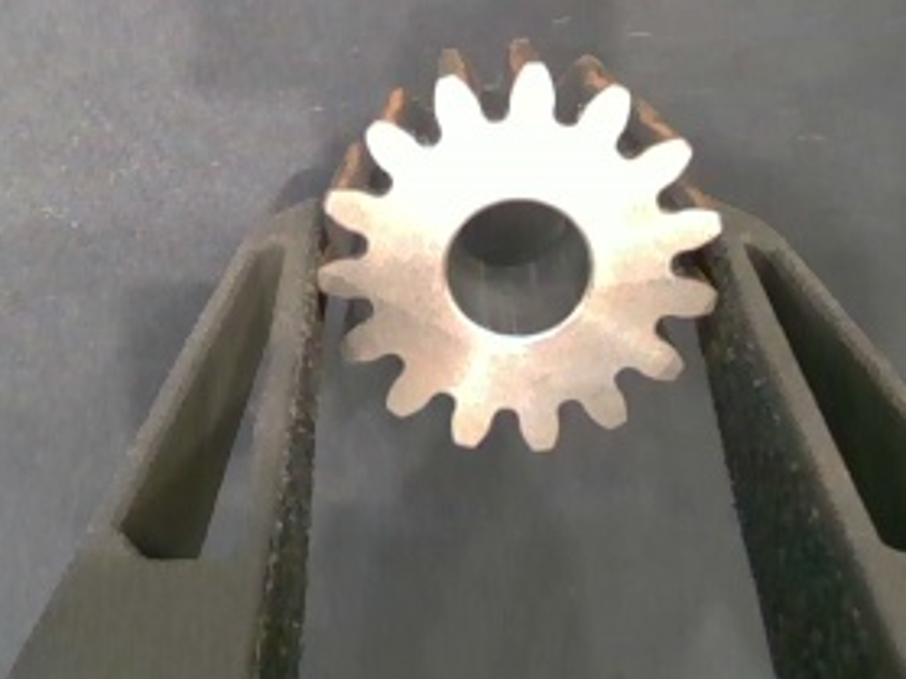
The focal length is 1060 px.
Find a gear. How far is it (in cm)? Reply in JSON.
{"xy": [517, 173], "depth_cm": 10.5}
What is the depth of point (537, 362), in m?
0.112
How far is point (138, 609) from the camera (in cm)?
7.1
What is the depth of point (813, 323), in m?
0.098
